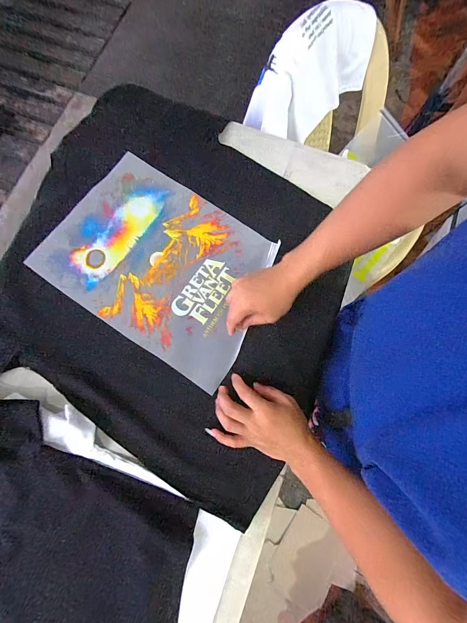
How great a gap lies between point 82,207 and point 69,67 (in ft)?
6.232

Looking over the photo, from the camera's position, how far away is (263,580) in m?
1.073

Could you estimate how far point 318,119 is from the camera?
2.750 ft

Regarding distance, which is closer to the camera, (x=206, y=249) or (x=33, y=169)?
(x=206, y=249)

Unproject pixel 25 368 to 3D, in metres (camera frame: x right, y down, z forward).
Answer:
(-0.350, 0.095, 0.502)

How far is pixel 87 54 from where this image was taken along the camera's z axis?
76.99 inches

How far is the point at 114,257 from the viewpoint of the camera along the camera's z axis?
1.826 ft

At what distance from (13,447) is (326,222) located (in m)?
0.563

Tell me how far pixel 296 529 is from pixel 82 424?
3.425ft

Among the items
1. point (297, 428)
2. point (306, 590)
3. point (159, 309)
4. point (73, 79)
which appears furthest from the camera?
point (73, 79)

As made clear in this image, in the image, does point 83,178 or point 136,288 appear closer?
point 136,288

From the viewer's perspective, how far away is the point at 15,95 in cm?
168.8

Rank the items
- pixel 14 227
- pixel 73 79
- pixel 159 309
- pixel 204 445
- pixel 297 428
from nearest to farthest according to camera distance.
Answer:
pixel 297 428, pixel 204 445, pixel 159 309, pixel 14 227, pixel 73 79

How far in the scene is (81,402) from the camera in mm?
479

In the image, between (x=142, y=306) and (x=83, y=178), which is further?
(x=83, y=178)

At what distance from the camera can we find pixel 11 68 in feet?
5.818

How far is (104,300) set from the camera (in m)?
0.534

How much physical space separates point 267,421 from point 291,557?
103.9cm

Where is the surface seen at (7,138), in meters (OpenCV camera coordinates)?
(-1.278, -0.976, 1.690)

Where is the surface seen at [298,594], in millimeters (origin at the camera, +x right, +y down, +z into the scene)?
(239, 1041, 1100)

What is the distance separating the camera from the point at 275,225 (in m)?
0.583

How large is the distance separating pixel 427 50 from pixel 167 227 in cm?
238.4

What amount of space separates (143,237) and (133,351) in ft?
0.708
